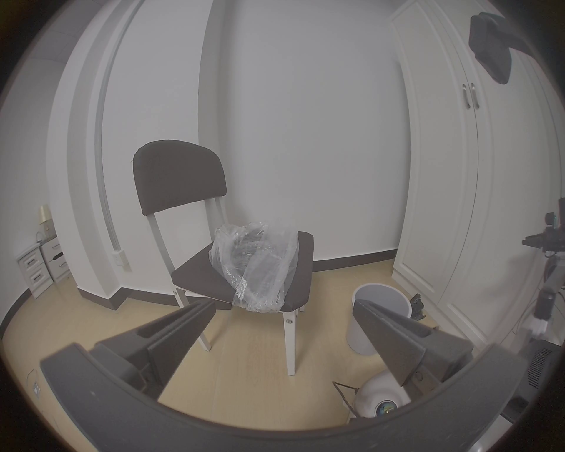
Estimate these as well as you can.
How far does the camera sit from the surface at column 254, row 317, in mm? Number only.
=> 718
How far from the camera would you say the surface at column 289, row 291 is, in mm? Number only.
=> 308
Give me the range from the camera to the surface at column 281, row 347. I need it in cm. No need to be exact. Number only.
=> 55
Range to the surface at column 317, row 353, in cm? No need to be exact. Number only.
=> 51
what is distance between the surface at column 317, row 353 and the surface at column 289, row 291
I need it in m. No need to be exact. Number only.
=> 0.46
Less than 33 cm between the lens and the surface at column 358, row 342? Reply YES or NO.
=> NO
